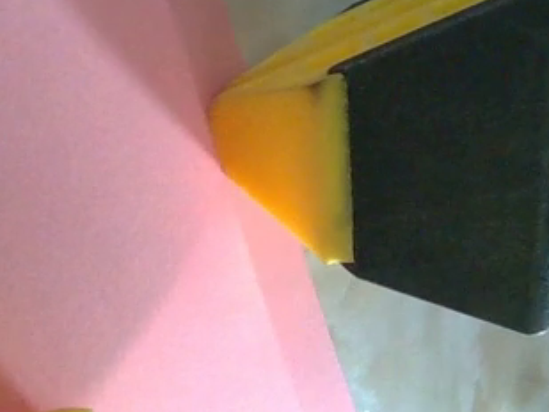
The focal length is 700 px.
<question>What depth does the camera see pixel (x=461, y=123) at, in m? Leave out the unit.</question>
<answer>0.106</answer>
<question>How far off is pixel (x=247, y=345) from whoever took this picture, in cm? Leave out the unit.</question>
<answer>15.8</answer>
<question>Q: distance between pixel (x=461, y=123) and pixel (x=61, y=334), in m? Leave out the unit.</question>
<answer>0.077</answer>
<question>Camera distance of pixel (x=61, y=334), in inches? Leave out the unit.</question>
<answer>4.9</answer>
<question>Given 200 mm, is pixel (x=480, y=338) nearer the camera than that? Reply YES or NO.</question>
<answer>NO</answer>
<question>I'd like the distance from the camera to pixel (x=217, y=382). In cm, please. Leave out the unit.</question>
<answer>15.3</answer>
